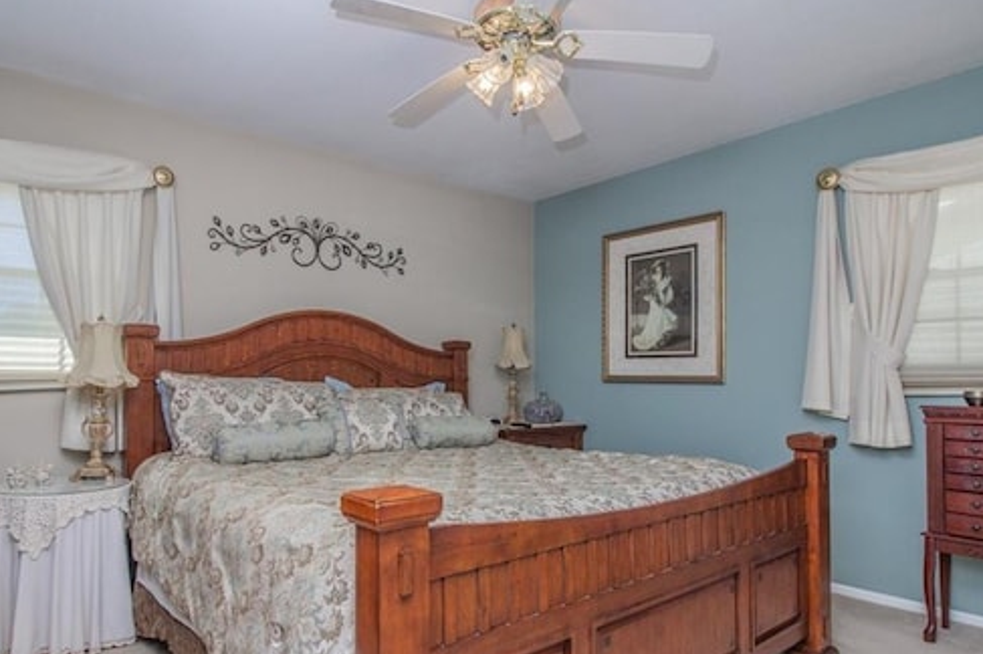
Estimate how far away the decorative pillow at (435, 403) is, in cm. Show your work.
Endpoints: (410, 404), (466, 405)
Physical span ≈ 31.7 cm
Span in the image = sqrt((466 - 410)^2 + (405 - 404)^2) = 56 px
Focal length ≈ 660 px
Distance from the camera = focal length * physical span / span in the image = 660 * 31.7 / 56 = 373.6 cm
